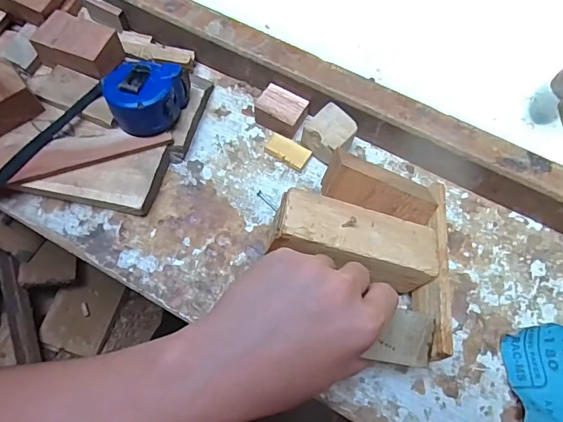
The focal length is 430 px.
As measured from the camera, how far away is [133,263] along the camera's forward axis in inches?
14.85

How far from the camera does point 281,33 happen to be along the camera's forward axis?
48.8cm

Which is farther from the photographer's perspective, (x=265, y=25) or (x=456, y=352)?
(x=265, y=25)

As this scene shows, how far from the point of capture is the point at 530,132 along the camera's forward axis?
44.5 cm

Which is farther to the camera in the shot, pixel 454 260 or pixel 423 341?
pixel 454 260

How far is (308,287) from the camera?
238mm

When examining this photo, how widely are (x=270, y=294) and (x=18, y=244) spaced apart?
36.8 cm

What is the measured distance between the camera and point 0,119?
15.14 inches

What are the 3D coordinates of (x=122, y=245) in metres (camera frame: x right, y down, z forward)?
(-0.140, 0.030, 0.382)

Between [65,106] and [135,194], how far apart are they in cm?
10.8

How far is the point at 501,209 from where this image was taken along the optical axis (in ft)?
1.34

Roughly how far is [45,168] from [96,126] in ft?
0.19

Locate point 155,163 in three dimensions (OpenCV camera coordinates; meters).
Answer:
(-0.113, -0.042, 0.389)

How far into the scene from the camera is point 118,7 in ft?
1.47

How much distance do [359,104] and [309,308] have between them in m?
0.23

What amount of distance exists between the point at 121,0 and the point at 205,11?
3.53 inches

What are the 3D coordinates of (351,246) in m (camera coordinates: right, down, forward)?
(0.052, 0.026, 0.318)

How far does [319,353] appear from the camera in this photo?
232 millimetres

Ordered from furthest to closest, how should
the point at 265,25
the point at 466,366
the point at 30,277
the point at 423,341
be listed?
the point at 30,277 → the point at 265,25 → the point at 466,366 → the point at 423,341

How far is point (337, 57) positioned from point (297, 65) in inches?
3.58

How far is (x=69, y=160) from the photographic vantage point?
383 mm

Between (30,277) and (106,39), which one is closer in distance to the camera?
(106,39)

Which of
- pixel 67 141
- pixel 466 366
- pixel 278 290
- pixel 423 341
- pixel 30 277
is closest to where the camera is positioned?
pixel 278 290
